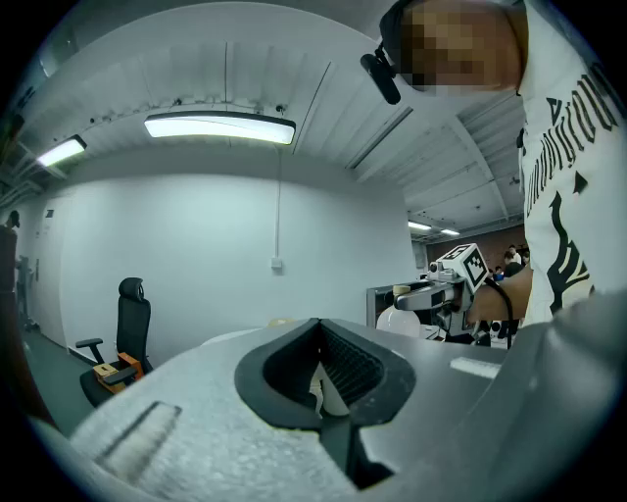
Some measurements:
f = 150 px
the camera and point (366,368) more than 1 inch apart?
Yes
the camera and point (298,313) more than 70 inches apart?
No
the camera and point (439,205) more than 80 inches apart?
Yes
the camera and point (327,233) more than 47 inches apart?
Yes
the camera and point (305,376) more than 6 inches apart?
No
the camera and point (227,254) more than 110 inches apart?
No
